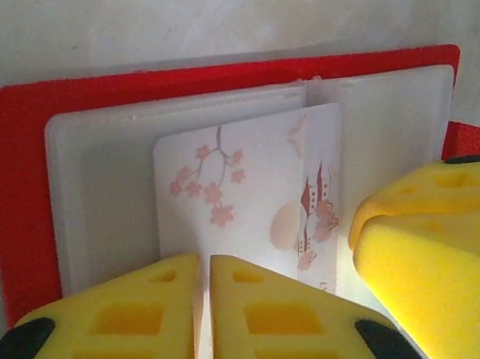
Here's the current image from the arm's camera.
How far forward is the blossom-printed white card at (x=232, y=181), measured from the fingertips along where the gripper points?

about 0.011 meters

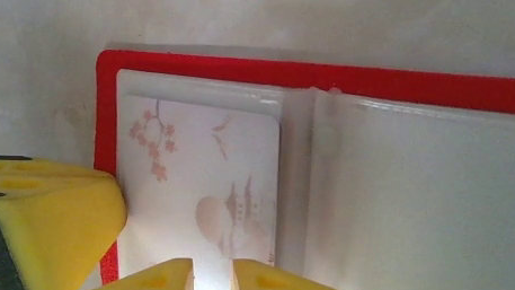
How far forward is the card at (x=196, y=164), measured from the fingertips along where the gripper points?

about 0.033 meters

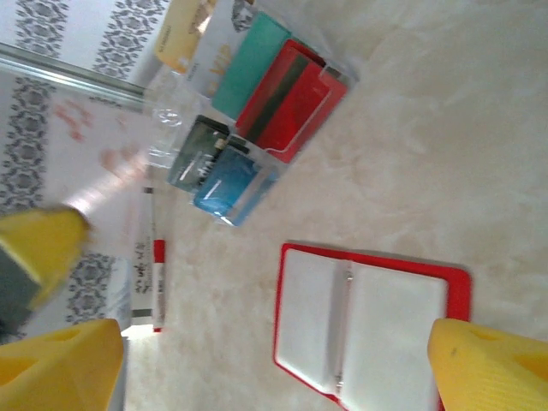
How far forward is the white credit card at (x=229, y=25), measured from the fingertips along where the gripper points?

about 0.227 meters

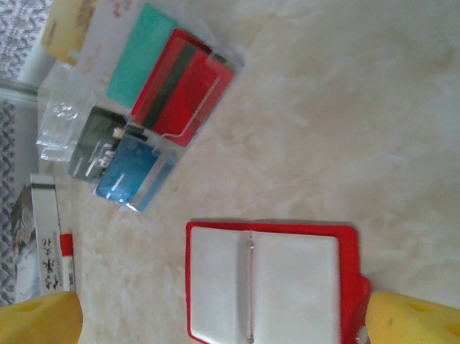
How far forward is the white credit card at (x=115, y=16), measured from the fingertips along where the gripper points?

about 0.213 meters

